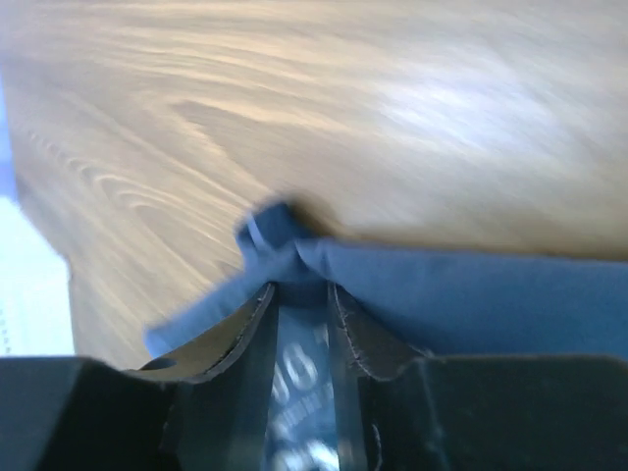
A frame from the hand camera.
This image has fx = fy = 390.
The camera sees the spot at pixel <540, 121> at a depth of 9.8 cm.
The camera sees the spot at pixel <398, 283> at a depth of 12.5 cm.
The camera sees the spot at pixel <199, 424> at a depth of 5.6 cm.
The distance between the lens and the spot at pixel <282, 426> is 16.8 cm.
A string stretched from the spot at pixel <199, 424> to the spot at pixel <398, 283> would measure 8.3 cm.
